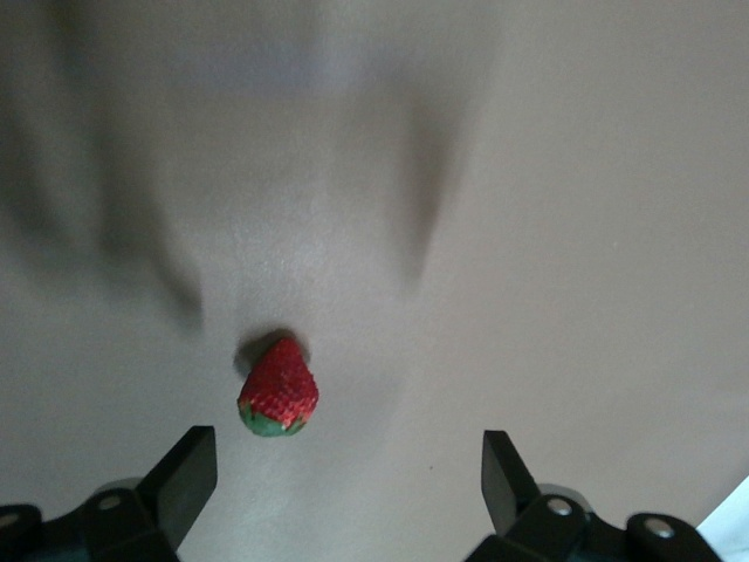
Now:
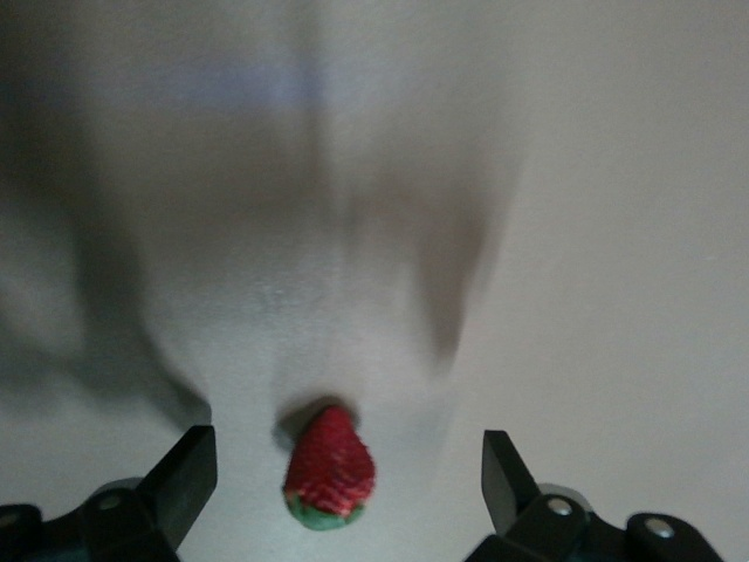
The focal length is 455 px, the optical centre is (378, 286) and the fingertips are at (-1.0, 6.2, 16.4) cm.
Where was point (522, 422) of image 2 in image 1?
[468, 386]
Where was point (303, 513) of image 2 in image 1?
[253, 419]
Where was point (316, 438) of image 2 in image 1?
[269, 361]
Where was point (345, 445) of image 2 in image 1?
[292, 368]
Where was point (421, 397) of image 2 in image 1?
[376, 348]
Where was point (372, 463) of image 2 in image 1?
[315, 388]
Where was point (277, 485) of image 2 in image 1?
[235, 401]
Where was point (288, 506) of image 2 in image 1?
[241, 415]
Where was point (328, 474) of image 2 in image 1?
[275, 388]
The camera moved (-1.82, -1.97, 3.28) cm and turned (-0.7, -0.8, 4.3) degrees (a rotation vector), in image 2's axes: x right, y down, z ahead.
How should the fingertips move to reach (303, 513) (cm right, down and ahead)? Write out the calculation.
In image 1: (253, 419)
Lens distortion: small
Without the rotation = (253, 419) rotated by (0.7, 0.8, -4.3) degrees = (270, 421)
Shift in y = 421 - 513 = -92 px
Pixels from centre = 421 - 286 = 135 px
Depth = (focal length * move down - pixels from centre * move ahead) / shift = (455 * (-1.97) - 135 * 3.28) / (-92) = (-896.35 - 442.8) / (-92) = -1339.15 / (-92) = 14.6 cm
Right of the camera = (x - centre x) * depth / focal length = (303 - 378) * 14.6 / 455 = -2.4 cm
Down from the camera = (y - centre y) * depth / focal length = (513 - 286) * 14.6 / 455 = 7.3 cm
Offset = (right, down, depth) - fingertips = (-2.4, 7.3, 14.6) - (-1.0, 6.2, 16.4) = (-1.4, 1.1, -1.8) cm
Between the fingers? yes
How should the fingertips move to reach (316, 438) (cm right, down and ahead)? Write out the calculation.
In image 1: (269, 361)
Lens distortion: small
Without the rotation = (269, 361) rotated by (0.7, 0.8, -4.3) degrees = (282, 363)
Shift in y = 363 - 438 = -75 px
Pixels from centre = 363 - 286 = 77 px
Depth = (focal length * move down - pixels from centre * move ahead) / shift = (455 * (-1.97) - 77 * 3.28) / (-75) = (-896.35 - 252.56) / (-75) = -1148.91 / (-75) = 15.3 cm
Right of the camera = (x - centre x) * depth / focal length = (316 - 378) * 15.3 / 455 = -2.1 cm
Down from the camera = (y - centre y) * depth / focal length = (438 - 286) * 15.3 / 455 = 5.1 cm
Offset = (right, down, depth) - fingertips = (-2.1, 5.1, 15.3) - (-1.0, 6.2, 16.4) = (-1.1, -1.1, -1.1) cm
Between the fingers? maybe
